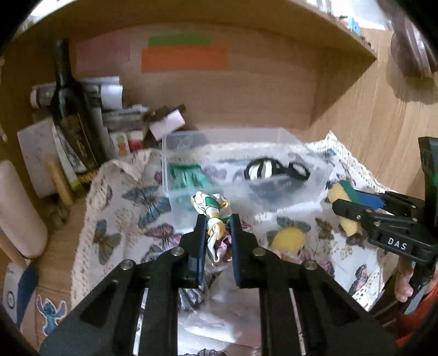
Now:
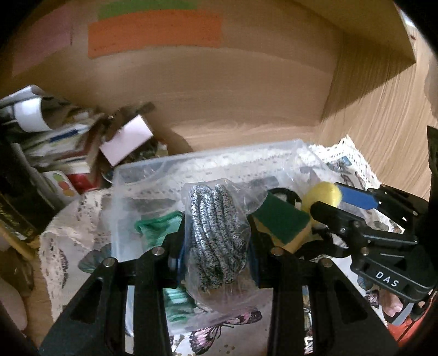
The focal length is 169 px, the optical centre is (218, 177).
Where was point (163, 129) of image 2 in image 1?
[190, 124]
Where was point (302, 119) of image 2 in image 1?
[294, 122]
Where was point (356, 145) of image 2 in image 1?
[338, 138]
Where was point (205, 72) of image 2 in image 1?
[218, 87]
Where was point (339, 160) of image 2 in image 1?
[324, 151]
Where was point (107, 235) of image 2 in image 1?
[147, 181]
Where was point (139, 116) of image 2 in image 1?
[177, 110]
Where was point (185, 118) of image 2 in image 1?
[205, 118]
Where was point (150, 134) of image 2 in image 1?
[183, 123]
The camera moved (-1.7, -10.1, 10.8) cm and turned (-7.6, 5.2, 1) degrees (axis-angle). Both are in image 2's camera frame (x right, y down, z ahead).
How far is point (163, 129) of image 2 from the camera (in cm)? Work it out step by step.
In image 1: (190, 124)
Lens distortion: too large to triangulate
Depth ≈ 27.8 cm
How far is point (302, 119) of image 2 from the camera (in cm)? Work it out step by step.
In image 1: (294, 122)
Lens distortion: too large to triangulate
Depth ≈ 37.9 cm
